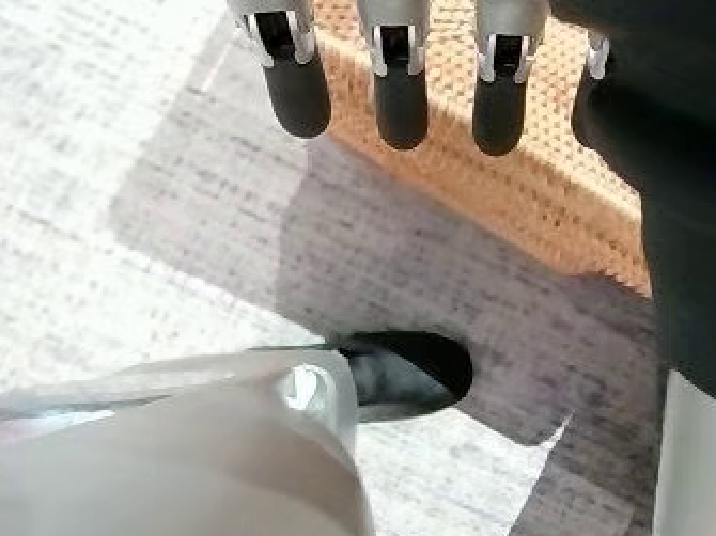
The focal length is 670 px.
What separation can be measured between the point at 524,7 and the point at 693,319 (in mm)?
96

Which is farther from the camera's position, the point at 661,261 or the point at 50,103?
the point at 50,103

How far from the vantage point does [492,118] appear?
6.88 inches

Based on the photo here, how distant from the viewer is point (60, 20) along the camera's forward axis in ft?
1.800

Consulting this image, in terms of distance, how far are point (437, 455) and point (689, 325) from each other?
50.4cm

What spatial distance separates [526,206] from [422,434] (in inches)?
8.77

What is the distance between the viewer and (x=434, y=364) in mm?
526

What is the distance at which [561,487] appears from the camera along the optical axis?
546 mm

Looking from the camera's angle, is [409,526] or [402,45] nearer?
[402,45]

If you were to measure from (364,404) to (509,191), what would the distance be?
0.205 metres

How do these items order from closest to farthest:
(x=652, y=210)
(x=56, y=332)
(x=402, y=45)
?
1. (x=652, y=210)
2. (x=402, y=45)
3. (x=56, y=332)

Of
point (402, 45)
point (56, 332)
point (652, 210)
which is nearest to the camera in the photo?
point (652, 210)

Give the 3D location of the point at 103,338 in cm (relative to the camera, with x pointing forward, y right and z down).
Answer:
(53.8, -19.2, 5.4)

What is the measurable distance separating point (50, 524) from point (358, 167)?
407mm

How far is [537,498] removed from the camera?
0.545m

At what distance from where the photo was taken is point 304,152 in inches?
21.66

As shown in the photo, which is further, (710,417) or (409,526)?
(409,526)

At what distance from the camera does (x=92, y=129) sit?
54.5 centimetres

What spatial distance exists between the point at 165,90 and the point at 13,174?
5.06 inches

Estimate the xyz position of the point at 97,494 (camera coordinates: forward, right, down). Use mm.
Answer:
(198, -72, 64)

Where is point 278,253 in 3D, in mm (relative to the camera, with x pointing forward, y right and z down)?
(546, -62, -12)

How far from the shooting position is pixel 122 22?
1.805ft

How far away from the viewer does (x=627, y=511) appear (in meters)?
0.548
